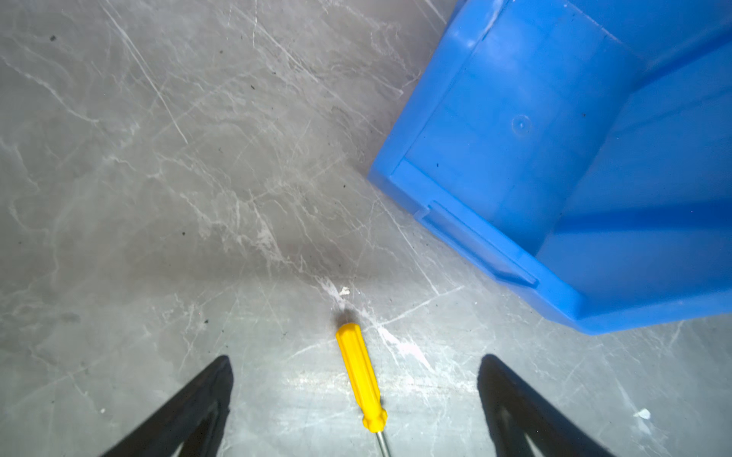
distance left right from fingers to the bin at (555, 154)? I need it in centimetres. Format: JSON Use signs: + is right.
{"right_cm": 16.1}
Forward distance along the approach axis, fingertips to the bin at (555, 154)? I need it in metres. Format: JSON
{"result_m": 0.146}
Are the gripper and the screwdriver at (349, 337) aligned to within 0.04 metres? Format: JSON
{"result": false}
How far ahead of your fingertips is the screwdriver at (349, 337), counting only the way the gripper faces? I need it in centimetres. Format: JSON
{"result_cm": 6.7}
